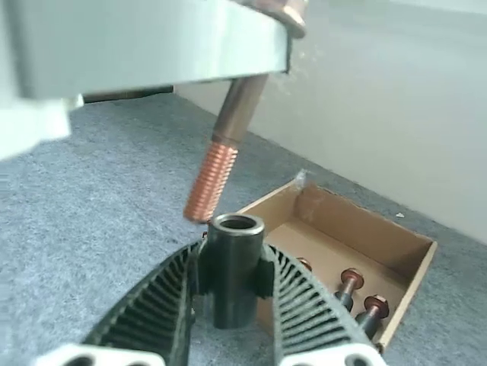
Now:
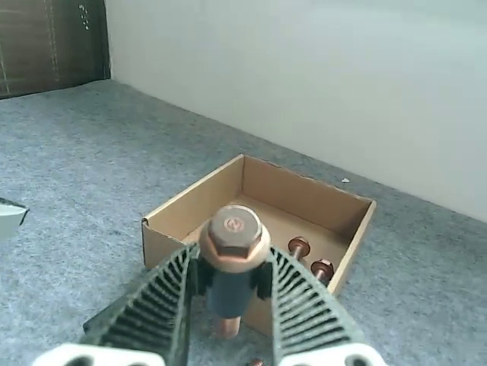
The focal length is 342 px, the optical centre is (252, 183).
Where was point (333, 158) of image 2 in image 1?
[389, 191]
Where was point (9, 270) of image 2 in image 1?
[78, 264]
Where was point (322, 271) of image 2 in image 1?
[376, 308]
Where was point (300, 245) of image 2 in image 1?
[354, 277]
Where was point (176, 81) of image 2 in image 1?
hidden
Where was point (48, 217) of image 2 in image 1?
[113, 219]
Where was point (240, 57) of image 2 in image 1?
[302, 83]
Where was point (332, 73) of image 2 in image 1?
[397, 106]
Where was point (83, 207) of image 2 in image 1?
[144, 213]
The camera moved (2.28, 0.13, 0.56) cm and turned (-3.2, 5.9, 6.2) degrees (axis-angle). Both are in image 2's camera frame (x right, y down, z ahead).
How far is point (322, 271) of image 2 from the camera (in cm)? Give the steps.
In image 1: (376, 308)
Lens distortion: small
With the camera's turn undone = (376, 308) rotated by (3.2, -5.9, -6.2) degrees = (347, 272)
Parallax in x = 347 - 322 = 25 px
Pixels from centre = 347 - 252 = 95 px
Depth = (focal length · move right - pixels from centre · move ahead) / parallax = (342 · 2.28 - 95 · 0.56) / 25 = (779.76 - 53.2) / 25 = 726.56 / 25 = 29.1 cm
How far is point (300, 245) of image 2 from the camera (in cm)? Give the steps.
In image 1: (354, 277)
Lens distortion: small
With the camera's turn undone = (354, 277) rotated by (3.2, -5.9, -6.2) degrees = (324, 245)
Parallax in x = 324 - 300 = 24 px
Pixels from centre = 324 - 252 = 72 px
Depth = (focal length · move right - pixels from centre · move ahead) / parallax = (342 · 2.28 - 72 · 0.56) / 24 = (779.76 - 40.32) / 24 = 739.44 / 24 = 30.8 cm
